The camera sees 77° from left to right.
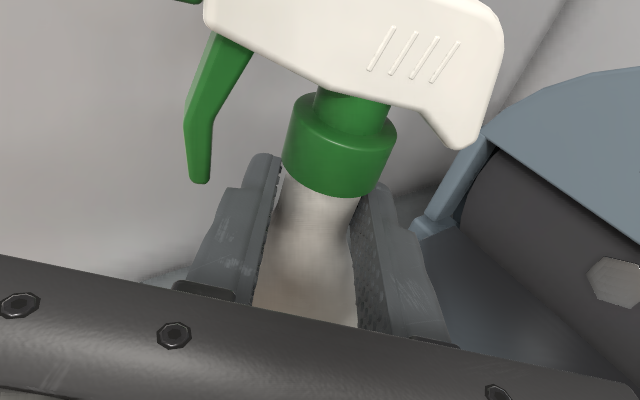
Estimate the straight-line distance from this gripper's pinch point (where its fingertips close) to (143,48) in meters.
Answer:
0.168

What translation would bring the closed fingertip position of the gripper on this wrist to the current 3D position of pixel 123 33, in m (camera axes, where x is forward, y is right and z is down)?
(0.081, -0.113, -0.093)

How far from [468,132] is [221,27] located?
75 mm

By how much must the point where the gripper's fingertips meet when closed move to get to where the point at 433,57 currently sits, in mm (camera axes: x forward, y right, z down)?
(-52, 30, -32)

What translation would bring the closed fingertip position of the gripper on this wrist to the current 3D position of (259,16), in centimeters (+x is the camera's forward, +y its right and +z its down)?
(-6.6, -1.2, -3.6)

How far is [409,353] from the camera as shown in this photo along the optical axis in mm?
66

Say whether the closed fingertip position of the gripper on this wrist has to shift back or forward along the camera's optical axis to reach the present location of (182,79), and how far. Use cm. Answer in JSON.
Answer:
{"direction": "forward", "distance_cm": 12.2}

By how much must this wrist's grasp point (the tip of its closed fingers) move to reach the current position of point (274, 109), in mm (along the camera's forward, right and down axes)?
(190, -38, -74)

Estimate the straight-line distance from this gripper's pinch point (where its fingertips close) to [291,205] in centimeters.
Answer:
2.2

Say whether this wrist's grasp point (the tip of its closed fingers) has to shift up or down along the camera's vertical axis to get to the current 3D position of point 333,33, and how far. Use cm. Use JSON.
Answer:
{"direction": "up", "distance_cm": 3.5}

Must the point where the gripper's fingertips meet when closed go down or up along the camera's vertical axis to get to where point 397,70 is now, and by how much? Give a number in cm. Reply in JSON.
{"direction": "up", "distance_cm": 2.9}

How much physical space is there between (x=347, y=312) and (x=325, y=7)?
12.0cm

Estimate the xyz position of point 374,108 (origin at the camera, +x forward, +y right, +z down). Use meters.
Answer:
(0.109, 0.015, -0.025)

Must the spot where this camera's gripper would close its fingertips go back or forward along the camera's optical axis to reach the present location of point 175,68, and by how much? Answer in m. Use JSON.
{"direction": "forward", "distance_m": 0.114}

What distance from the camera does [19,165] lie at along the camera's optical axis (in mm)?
247

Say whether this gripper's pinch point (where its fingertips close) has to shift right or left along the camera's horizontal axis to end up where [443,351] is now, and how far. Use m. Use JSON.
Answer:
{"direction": "right", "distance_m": 0.022}

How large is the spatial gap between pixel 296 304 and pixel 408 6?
105mm

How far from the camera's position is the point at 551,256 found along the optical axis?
32.0cm

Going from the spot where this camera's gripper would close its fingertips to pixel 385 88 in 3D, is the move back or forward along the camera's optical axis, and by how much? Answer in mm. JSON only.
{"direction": "back", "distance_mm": 48}

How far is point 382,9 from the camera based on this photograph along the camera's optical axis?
0.297 feet
